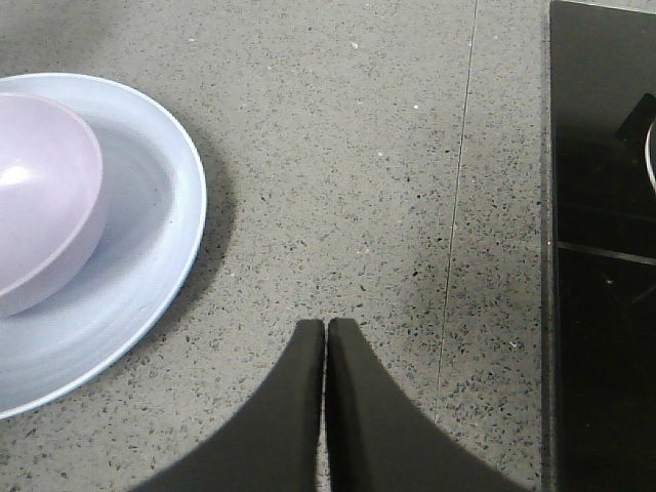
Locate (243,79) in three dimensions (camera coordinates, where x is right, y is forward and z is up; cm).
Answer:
(-6.5, 38.6, 11.4)

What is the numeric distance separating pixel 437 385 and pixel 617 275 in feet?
0.422

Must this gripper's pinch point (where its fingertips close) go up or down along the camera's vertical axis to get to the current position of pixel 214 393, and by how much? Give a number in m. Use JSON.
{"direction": "down", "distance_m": 0.056}

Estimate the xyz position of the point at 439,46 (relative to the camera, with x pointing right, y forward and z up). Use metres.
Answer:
(0.090, 0.411, 0.148)

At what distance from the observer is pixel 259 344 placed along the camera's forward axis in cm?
27.7

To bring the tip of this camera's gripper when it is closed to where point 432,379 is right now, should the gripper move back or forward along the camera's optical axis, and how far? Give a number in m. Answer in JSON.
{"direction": "forward", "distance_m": 0.149}

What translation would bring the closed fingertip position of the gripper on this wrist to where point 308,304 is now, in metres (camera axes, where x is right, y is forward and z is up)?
(-0.012, 0.170, -0.014)

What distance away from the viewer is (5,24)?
16.15 inches

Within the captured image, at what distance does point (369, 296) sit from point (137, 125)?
189 millimetres

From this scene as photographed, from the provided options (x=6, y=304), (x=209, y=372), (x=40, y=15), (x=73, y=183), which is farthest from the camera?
(x=40, y=15)

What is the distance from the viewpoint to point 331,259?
0.306 meters

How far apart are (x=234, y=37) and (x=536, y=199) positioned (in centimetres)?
26.5

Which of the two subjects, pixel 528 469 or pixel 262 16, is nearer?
pixel 528 469

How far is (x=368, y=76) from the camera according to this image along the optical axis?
391 mm

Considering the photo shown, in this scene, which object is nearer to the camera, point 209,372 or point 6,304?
point 6,304

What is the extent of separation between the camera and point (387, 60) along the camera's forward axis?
0.400m

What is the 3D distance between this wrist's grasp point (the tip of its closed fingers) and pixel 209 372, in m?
0.167

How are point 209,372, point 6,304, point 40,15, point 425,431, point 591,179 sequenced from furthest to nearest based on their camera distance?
point 40,15
point 591,179
point 209,372
point 6,304
point 425,431

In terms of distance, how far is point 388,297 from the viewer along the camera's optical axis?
29.4cm

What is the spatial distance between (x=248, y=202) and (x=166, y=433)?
14.3cm

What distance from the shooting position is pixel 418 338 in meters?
0.281

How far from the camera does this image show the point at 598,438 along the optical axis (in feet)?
0.821

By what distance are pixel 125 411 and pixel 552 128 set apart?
12.80 inches

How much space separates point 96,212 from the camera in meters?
0.255

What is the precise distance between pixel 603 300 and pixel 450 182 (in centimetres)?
11.5

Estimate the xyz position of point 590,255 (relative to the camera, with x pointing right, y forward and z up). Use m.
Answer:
(0.158, 0.305, -0.016)

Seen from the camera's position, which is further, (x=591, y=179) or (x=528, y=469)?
(x=591, y=179)
